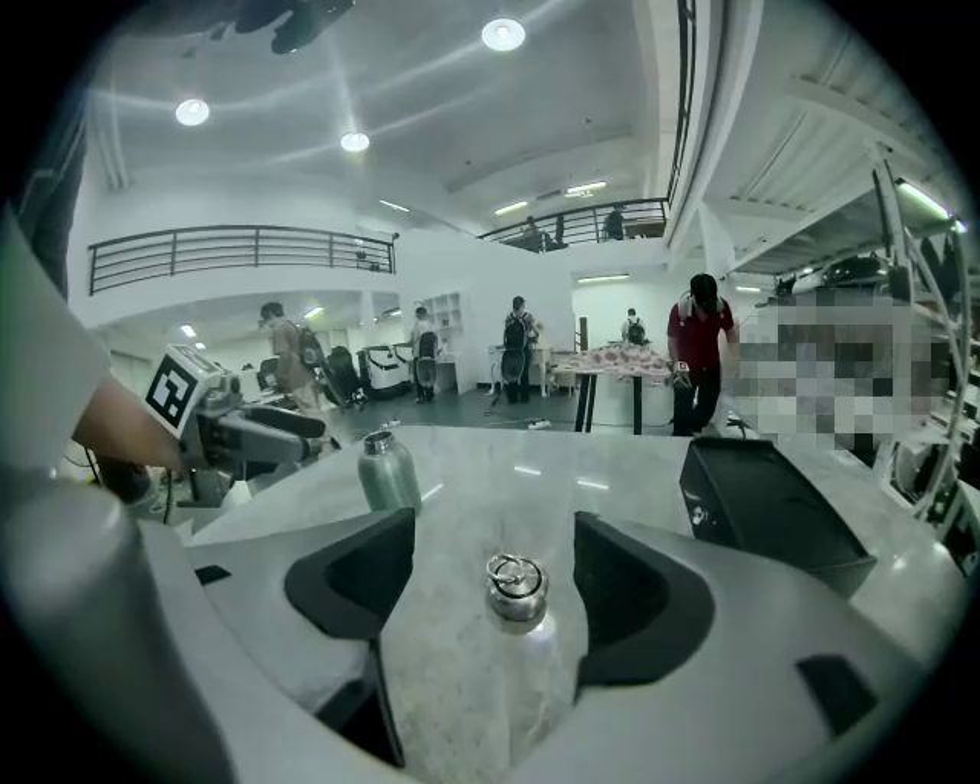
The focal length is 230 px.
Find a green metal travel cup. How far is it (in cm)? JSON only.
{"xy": [386, 470], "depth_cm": 27.4}
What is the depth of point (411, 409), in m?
3.785
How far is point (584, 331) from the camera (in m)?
4.927
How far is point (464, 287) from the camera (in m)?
4.265
